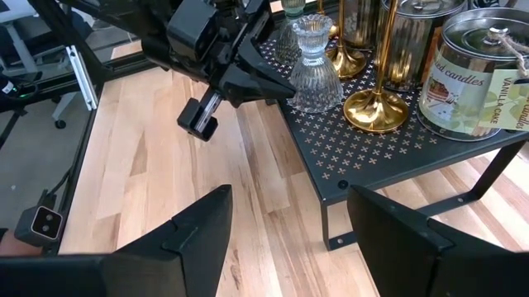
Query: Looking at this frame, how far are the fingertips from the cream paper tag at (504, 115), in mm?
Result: 203
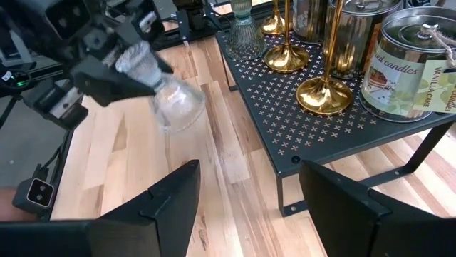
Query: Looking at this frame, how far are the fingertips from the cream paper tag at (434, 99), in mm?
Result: 203
